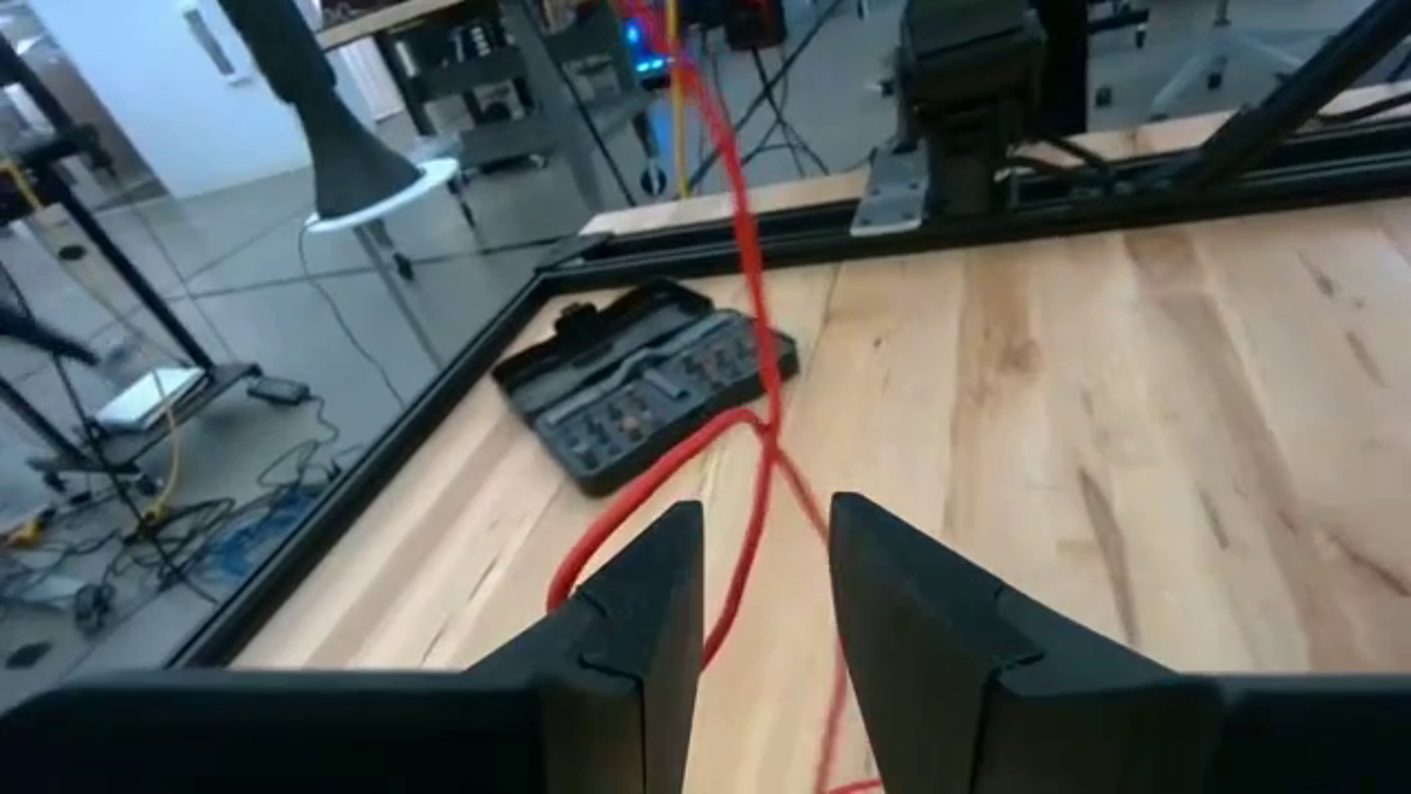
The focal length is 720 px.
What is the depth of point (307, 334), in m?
2.987
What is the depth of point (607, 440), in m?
0.413
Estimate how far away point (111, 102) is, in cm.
459.4
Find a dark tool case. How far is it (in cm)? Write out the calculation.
Position in the image: (644, 365)
Endpoints: (537, 433), (729, 308)
Size in pixels = √((729 − 537)² + (433 − 308)²) = 229 px
Physical size ≈ 15.5 cm
Depth = focal length × physical size / size in pixels = 720 × 15.5 / 229 = 48.7 cm
